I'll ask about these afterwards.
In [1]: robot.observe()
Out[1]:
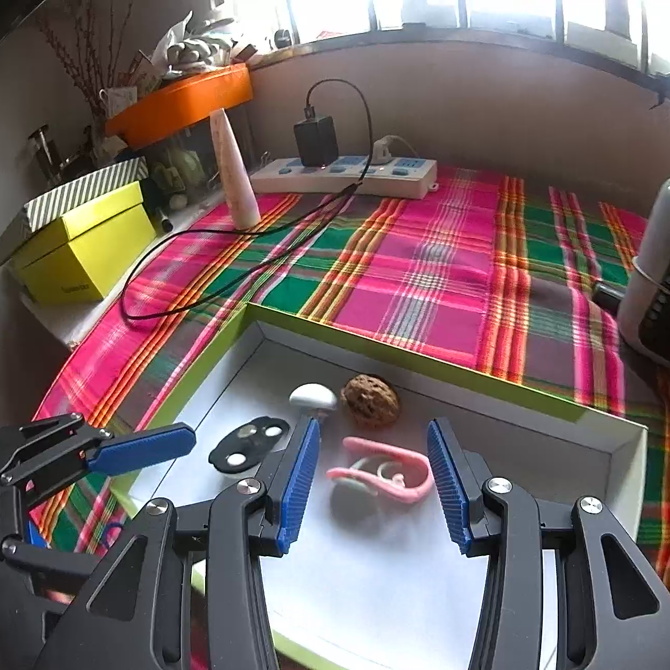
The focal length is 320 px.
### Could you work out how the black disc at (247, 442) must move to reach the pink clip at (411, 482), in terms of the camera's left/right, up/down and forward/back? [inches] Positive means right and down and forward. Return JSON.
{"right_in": 3.1, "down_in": 0.5, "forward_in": -0.4}

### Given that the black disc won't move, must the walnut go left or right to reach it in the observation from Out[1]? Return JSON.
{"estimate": "left"}

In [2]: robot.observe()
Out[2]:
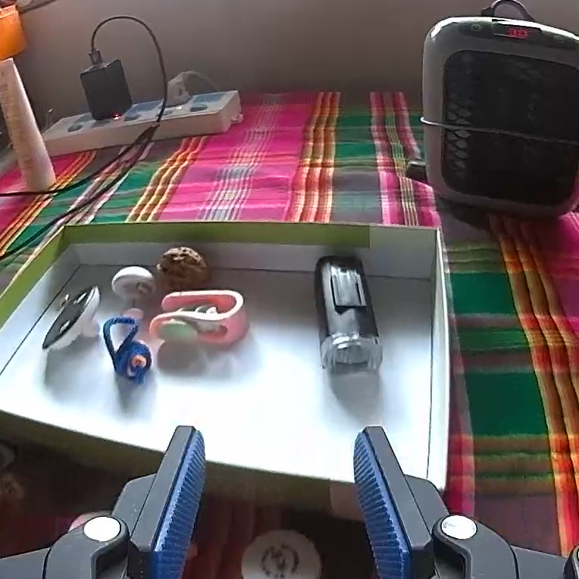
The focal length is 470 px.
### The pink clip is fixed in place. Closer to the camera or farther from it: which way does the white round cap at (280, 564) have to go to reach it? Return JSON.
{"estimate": "farther"}

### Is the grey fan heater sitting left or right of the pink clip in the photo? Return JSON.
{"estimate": "right"}

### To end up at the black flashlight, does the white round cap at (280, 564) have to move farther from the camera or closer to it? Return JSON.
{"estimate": "farther"}

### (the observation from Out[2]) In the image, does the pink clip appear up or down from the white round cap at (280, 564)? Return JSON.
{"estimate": "up"}

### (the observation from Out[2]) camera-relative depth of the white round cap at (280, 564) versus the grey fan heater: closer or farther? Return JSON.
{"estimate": "closer"}

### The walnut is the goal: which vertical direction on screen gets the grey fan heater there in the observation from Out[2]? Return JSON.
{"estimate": "down"}

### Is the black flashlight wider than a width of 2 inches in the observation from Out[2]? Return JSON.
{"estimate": false}

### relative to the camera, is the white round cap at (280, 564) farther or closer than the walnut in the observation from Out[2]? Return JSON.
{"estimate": "closer"}

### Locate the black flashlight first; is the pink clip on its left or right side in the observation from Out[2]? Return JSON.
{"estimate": "left"}

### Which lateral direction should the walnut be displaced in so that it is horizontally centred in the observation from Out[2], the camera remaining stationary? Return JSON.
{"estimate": "right"}

